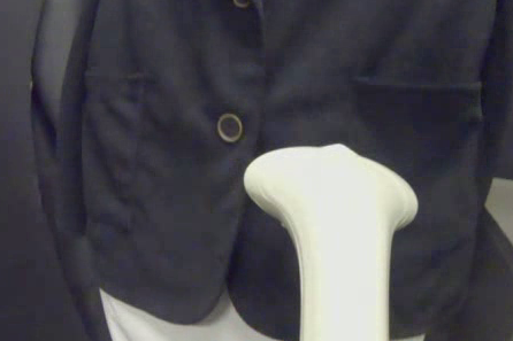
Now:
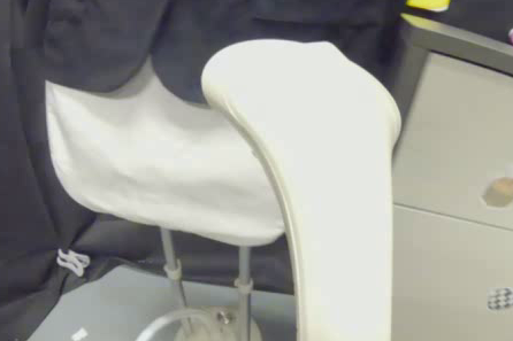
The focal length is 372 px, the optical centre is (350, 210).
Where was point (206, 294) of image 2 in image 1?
out of view
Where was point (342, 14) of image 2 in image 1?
[444, 238]
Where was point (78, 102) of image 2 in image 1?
[145, 323]
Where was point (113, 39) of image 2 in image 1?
[176, 264]
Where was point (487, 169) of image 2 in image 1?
out of view
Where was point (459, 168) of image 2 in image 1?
out of view
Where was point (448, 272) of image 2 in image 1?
out of view
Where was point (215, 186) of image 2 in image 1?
out of view
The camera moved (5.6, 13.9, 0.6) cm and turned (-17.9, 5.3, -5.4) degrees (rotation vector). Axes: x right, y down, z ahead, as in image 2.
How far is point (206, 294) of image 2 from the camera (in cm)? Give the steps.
Same point in image 1: out of view, so can't triangulate
Estimated depth ≈ 135.4 cm
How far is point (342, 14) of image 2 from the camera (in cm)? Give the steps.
Same point in image 1: (444, 238)
Lens distortion: too large to triangulate
Estimated depth ≈ 28.3 cm
